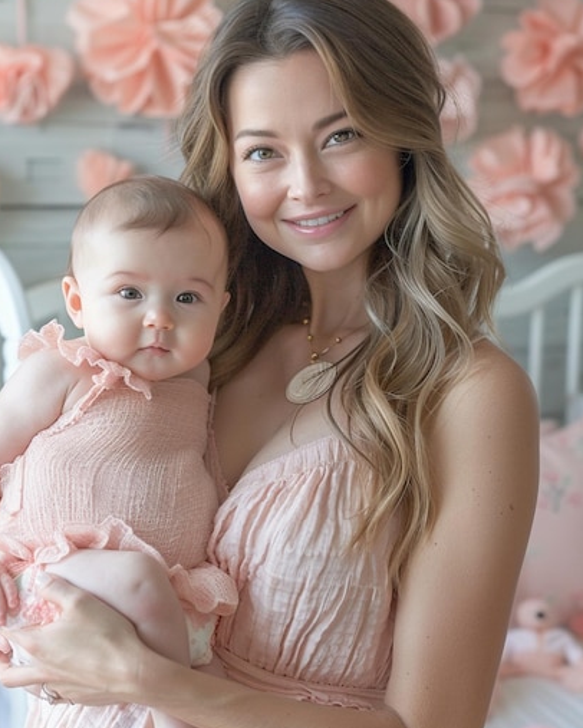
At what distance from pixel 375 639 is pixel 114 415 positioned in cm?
37

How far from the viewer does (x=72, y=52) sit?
6.73 ft

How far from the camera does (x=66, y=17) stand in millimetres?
2034

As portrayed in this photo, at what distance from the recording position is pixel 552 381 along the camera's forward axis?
2.72 m

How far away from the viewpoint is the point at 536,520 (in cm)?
230

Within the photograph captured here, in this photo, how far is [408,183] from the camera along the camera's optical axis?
4.26 ft

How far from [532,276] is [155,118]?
0.93 meters

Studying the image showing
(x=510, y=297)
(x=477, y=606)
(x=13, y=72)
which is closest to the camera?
(x=477, y=606)

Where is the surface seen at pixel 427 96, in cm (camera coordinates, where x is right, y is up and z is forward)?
(16, 31, 125)

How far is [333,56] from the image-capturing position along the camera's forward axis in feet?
3.84

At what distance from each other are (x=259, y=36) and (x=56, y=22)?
0.93 metres

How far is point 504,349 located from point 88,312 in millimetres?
476

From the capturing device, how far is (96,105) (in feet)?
6.89

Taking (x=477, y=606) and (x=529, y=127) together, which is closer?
(x=477, y=606)

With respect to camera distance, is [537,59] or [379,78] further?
[537,59]

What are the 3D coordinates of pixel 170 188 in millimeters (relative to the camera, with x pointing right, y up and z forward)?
(-135, 195, 1206)

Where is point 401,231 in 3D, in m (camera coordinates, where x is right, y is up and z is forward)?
(0.13, 0.16, 1.31)

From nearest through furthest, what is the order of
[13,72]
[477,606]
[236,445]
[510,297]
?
[477,606] < [236,445] < [13,72] < [510,297]

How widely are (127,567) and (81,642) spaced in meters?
0.08

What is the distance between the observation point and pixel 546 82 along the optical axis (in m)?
2.49

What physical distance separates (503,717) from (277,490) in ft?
3.40

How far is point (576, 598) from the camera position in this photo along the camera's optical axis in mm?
2289

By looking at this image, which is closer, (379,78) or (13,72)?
(379,78)
